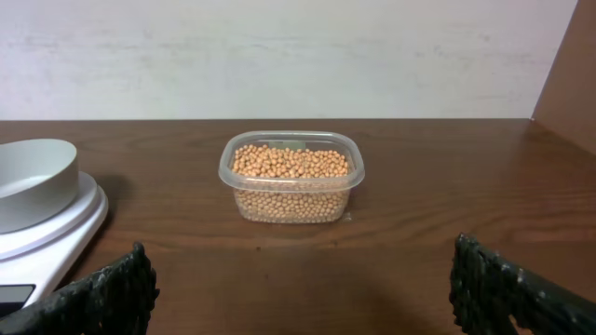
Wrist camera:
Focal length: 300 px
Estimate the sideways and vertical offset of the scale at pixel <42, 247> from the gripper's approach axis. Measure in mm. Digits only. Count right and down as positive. -235, 112
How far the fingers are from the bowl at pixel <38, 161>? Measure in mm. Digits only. 363
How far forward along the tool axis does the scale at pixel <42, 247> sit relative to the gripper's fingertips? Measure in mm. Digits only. 147
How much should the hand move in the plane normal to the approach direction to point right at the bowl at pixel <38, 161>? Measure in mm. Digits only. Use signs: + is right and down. -280, 59
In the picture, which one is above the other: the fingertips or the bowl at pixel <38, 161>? the bowl at pixel <38, 161>
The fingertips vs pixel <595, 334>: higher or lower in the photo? higher
